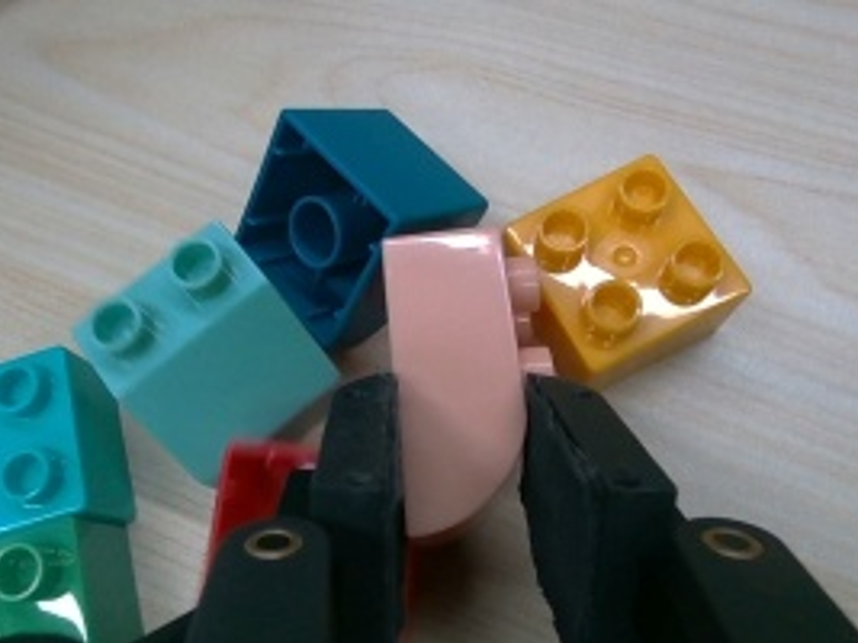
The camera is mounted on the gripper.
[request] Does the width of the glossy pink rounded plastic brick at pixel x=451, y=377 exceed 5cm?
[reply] No
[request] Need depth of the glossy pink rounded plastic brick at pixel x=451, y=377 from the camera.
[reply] Depth: 9.3cm.
